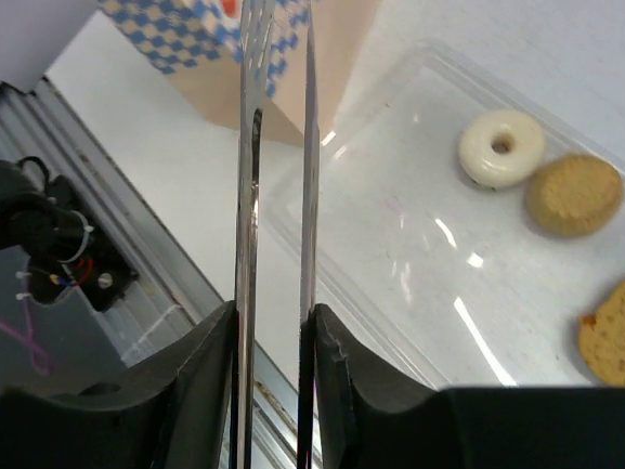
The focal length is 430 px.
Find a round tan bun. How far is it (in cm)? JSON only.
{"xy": [574, 195], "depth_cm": 32.6}
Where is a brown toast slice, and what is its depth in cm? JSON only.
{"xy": [612, 347], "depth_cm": 31.3}
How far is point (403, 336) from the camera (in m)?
0.390
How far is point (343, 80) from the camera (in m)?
0.447
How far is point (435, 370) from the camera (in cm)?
37.5
